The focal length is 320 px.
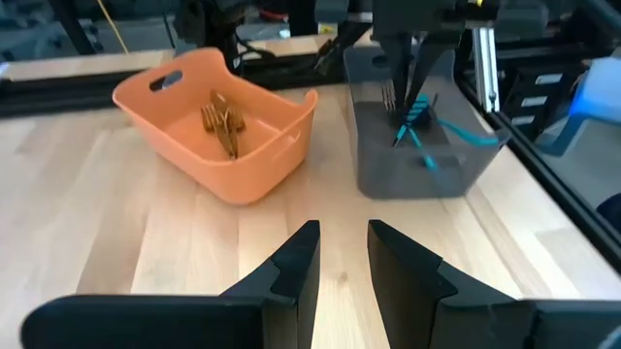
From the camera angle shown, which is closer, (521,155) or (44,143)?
(521,155)

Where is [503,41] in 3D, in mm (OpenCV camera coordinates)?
(324, -234, 531)

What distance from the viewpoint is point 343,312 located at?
0.253 metres

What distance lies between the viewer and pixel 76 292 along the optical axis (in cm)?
26.9

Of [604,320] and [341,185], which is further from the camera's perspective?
[341,185]

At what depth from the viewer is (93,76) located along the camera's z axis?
480mm

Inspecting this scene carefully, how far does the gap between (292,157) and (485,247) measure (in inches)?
8.13

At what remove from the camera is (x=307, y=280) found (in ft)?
0.218

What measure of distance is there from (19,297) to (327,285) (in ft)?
0.866

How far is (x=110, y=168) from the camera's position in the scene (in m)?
0.371

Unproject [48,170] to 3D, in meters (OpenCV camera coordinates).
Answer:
(-0.316, -0.009, 0.369)

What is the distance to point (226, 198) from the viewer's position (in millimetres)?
318

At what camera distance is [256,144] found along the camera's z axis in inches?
15.39

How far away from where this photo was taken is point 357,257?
0.941ft

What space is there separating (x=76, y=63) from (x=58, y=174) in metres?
0.284

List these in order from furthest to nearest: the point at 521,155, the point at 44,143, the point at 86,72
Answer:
the point at 86,72
the point at 44,143
the point at 521,155

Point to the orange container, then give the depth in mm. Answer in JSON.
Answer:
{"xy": [218, 122], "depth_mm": 397}

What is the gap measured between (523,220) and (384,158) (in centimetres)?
15.9
